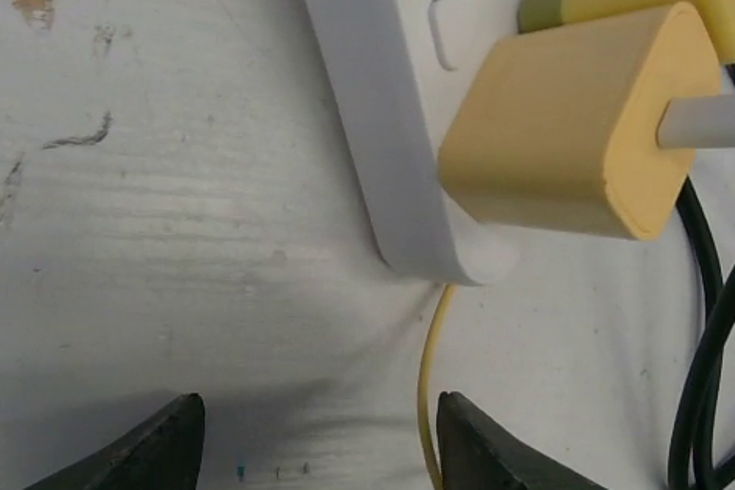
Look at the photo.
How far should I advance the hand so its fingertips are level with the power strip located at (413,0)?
Approx. 5.0 centimeters.
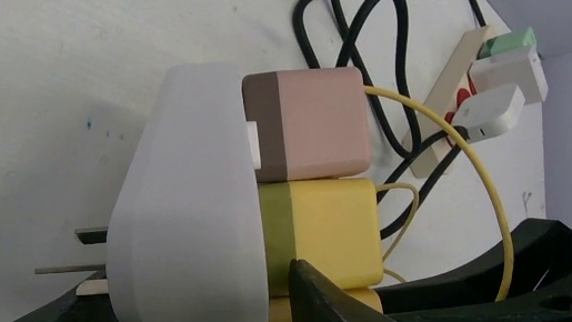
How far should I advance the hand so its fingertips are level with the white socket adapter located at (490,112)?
Approx. 21.9 centimeters.
